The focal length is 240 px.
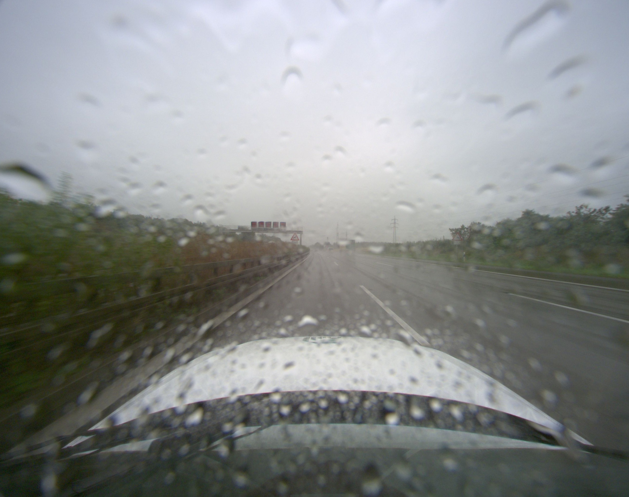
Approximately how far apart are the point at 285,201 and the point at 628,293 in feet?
90.9

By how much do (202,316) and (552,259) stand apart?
76.8ft

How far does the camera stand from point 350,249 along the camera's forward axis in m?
62.2

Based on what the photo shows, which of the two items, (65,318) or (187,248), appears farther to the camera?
(187,248)

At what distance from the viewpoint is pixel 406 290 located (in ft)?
27.0

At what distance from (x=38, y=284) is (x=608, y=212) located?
28097mm

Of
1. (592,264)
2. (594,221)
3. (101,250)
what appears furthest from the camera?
(594,221)

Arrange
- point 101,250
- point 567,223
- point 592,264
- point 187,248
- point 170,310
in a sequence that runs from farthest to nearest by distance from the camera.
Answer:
point 567,223, point 592,264, point 187,248, point 170,310, point 101,250

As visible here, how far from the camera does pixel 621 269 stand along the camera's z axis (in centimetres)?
1297

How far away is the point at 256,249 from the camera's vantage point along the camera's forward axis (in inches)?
506

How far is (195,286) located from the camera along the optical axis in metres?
5.77

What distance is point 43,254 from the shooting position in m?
2.66

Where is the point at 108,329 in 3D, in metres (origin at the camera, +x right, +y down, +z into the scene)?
(-2.90, 1.11, 3.23)

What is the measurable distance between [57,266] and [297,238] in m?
28.0

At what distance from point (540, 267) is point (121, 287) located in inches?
833

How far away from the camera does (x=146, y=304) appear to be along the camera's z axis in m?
4.08

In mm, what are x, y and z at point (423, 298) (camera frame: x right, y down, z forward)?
(3003, 1463, 6762)

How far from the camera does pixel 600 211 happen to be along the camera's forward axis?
17.4 meters

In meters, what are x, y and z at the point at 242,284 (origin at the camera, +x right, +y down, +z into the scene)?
(-2.94, 1.43, 9.08)

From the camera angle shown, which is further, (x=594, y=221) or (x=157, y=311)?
(x=594, y=221)

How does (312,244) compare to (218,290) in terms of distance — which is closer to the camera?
(218,290)

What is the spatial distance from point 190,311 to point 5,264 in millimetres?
2942

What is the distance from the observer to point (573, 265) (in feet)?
51.7
